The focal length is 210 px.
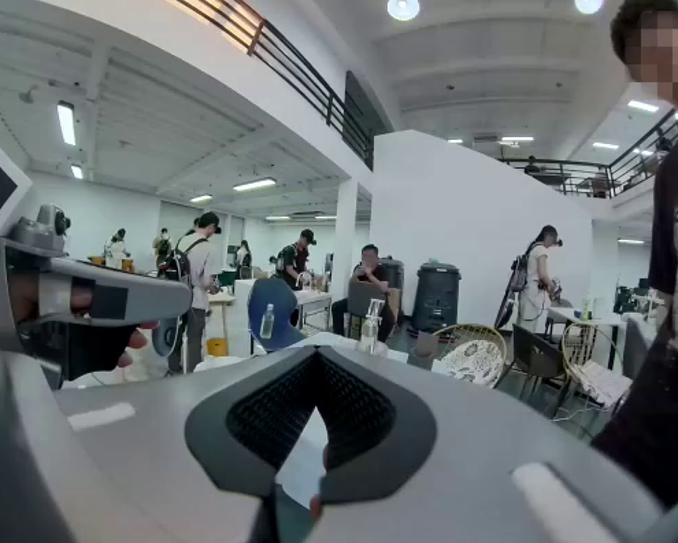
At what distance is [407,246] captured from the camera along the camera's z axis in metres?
3.449

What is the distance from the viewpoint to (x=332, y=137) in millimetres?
2453

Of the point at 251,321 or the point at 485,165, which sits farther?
the point at 485,165

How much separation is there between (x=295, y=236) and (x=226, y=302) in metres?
4.113

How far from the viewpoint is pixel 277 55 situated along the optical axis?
1.616 metres

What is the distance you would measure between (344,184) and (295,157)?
35.66 inches

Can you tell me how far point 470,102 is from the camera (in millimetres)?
4217

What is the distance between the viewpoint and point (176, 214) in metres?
4.815

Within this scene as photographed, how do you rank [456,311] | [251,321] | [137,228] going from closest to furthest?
[251,321], [456,311], [137,228]

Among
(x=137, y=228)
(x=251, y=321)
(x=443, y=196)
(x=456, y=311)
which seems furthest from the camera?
(x=137, y=228)

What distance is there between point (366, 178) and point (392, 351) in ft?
10.713

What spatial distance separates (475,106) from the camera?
430.8cm

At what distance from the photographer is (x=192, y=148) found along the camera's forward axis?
245.5 centimetres

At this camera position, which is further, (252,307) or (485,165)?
(485,165)

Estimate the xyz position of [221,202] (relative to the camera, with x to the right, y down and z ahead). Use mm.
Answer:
(-3204, -1842, 4911)

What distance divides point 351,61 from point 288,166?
243.4 centimetres

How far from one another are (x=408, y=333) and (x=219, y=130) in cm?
378.6

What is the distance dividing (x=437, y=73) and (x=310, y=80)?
4.002 meters

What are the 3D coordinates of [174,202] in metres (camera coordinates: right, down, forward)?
(-4.677, -1.882, 4.662)

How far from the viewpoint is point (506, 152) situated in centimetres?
498.4

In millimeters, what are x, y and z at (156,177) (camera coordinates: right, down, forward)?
(-4258, -2107, 3499)

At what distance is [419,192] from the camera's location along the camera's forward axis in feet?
10.931
